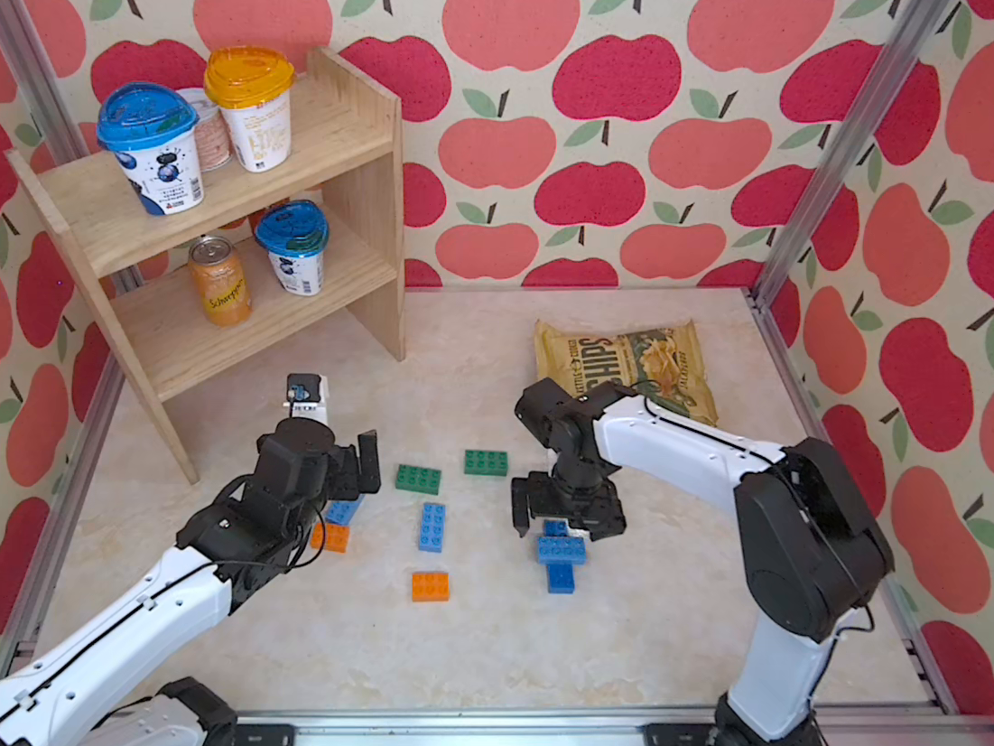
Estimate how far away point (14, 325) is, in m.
0.908
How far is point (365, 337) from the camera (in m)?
1.170
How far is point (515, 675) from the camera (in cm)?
81.7
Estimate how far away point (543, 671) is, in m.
0.822
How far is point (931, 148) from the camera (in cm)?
87.4
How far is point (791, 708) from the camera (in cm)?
60.8
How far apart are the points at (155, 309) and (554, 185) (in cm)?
66.2
